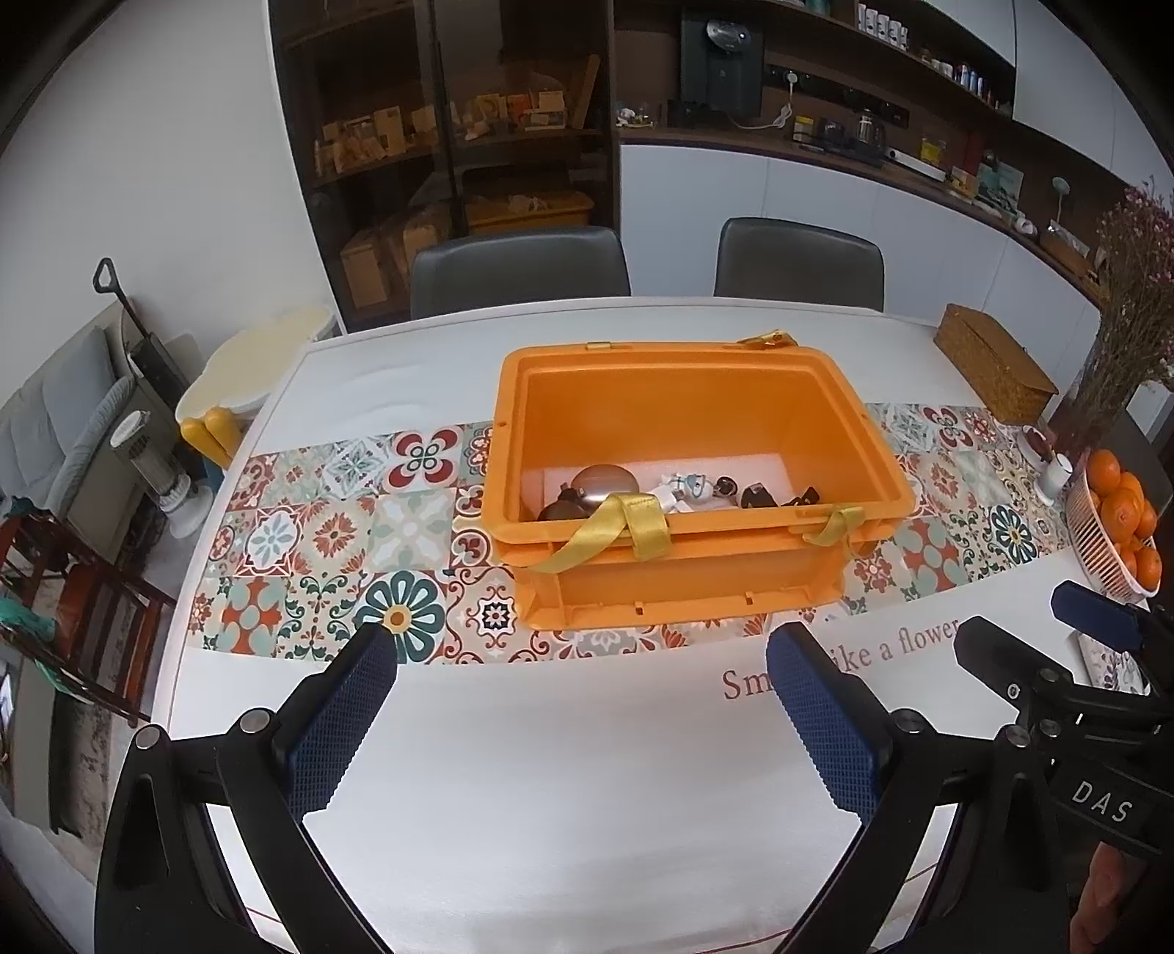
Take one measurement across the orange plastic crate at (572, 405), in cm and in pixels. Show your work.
True size ≈ 23.1 cm
Edge pixels: (687, 343), (704, 619)
Size in pixels = √((704 - 687)² + (619 - 343)²) = 277 px
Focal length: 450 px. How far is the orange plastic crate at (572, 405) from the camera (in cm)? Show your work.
Distance from the camera = focal length · true size / size in pixels = 450 · 23.1 / 277 = 37.5 cm
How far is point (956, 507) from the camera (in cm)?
42.1
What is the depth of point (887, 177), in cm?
84.2
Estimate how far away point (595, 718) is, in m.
0.32
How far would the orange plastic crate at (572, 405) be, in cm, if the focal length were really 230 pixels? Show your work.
Distance from the camera = focal length · true size / size in pixels = 230 · 23.1 / 277 = 19.2 cm
